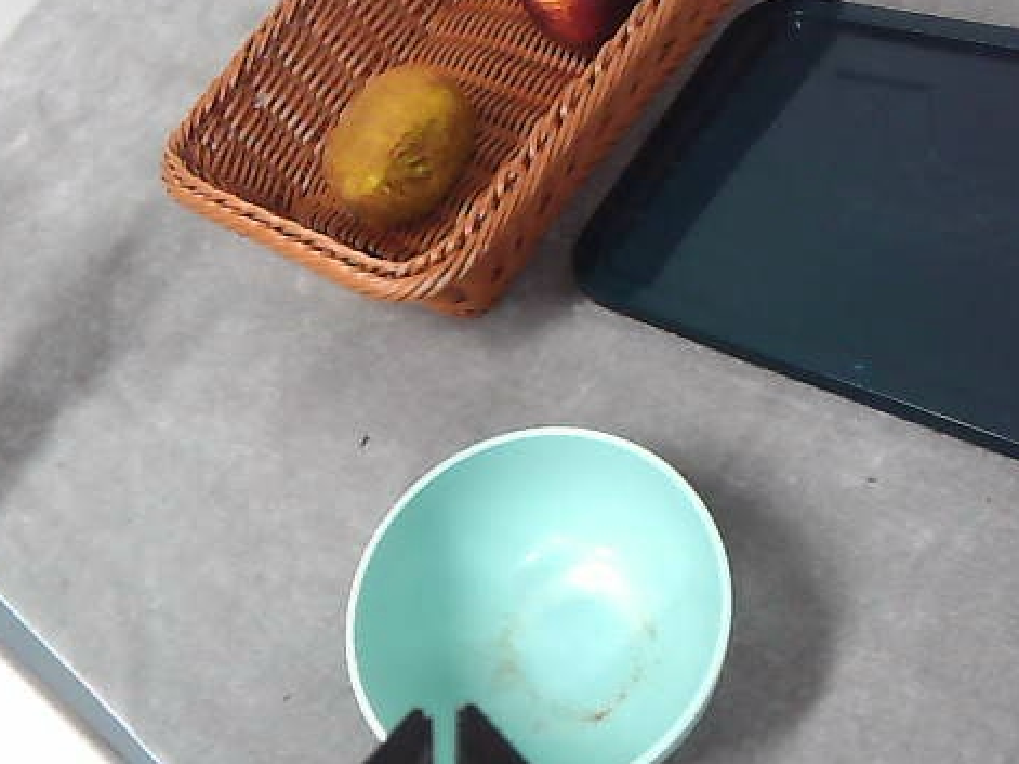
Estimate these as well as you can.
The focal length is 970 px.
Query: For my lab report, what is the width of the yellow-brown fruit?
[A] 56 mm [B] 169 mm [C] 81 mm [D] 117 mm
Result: [A] 56 mm
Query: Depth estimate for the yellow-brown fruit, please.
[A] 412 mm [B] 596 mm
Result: [A] 412 mm
